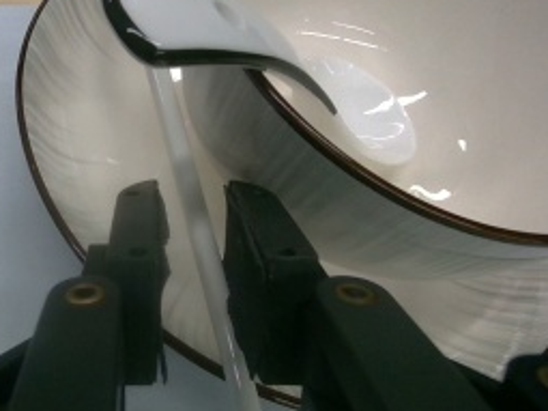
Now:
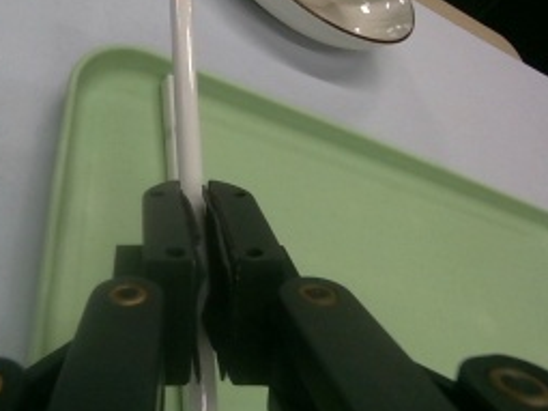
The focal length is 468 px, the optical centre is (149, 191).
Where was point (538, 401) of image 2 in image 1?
on the gripper
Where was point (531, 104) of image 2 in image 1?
out of view
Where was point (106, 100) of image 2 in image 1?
out of view
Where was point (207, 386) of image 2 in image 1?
on the gripper
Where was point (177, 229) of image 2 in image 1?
on the gripper
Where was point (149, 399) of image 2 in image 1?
on the gripper
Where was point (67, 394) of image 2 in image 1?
on the gripper
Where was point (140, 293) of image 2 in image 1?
on the gripper
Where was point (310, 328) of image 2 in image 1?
on the gripper
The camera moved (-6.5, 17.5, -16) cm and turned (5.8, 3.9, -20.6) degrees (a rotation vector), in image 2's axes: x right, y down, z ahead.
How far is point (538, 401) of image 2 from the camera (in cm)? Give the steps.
Match in image 1: it moves with the camera, so can't triangulate
Depth by eye ~ 5.2 cm
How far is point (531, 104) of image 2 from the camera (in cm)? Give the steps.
Match in image 1: out of view, so can't triangulate
Depth by eye ~ 45.7 cm
